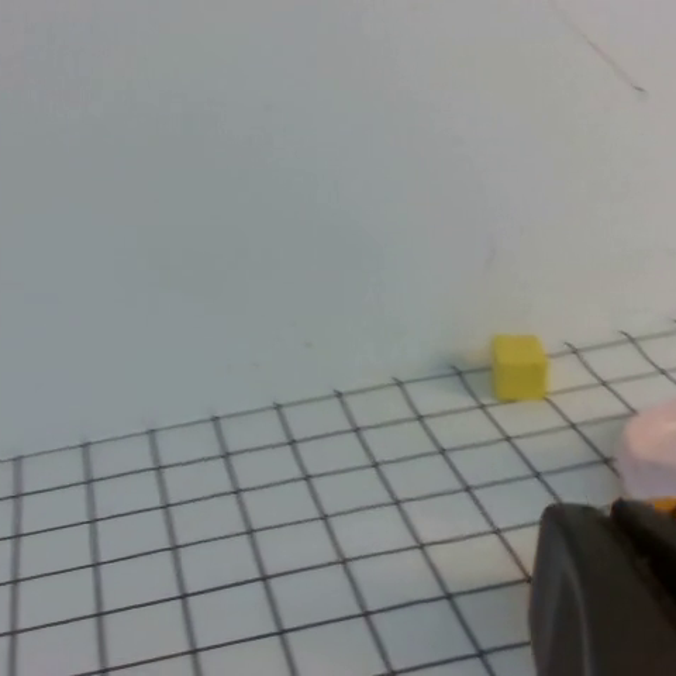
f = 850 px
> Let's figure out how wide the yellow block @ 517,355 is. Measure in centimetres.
About 3.9 centimetres
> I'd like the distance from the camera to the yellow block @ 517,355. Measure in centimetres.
About 64.6 centimetres
